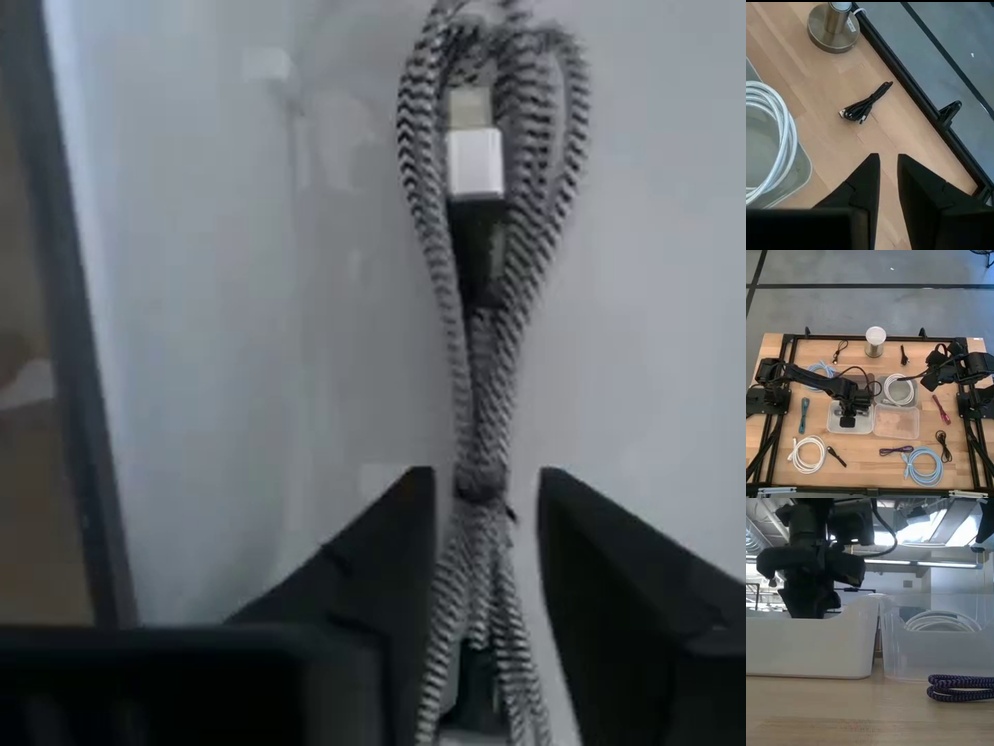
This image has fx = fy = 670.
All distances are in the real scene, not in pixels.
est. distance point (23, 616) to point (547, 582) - 0.111m
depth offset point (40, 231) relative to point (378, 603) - 0.062m
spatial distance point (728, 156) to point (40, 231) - 0.128m
